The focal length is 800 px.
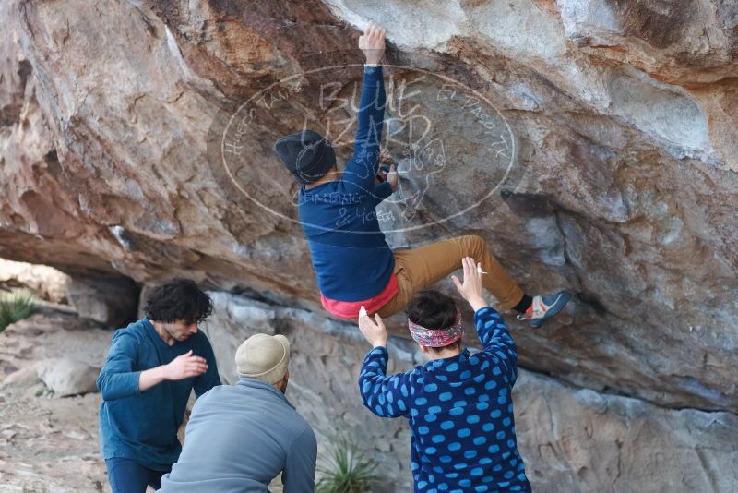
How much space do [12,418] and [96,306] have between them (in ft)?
8.70

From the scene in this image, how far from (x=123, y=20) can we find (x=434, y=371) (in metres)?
2.70

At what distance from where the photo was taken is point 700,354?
14.1 feet

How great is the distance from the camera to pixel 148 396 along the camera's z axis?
11.6 feet

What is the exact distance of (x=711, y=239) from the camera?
3.44 meters

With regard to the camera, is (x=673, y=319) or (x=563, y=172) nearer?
(x=563, y=172)

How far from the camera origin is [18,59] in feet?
18.6

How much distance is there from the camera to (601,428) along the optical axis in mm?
5070

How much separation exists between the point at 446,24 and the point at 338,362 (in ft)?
11.7

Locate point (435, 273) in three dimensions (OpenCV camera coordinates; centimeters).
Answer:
(32, 13, 382)

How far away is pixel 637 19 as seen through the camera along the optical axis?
2488 millimetres

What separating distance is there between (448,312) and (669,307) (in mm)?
1749

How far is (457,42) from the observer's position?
10.1ft

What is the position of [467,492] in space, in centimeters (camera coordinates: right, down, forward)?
(35, 89, 288)

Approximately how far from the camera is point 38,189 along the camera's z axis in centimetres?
616

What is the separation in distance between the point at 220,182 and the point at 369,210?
161 centimetres

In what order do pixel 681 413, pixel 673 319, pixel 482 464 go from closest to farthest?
pixel 482 464 → pixel 673 319 → pixel 681 413

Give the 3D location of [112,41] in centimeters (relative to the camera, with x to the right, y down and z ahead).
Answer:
(-141, -113, 439)

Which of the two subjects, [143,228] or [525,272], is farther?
[143,228]

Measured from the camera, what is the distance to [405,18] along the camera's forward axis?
3170 mm

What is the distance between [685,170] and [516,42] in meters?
0.84

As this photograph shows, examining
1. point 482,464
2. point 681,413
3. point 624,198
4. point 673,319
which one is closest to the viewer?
point 482,464

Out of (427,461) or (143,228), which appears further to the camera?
(143,228)
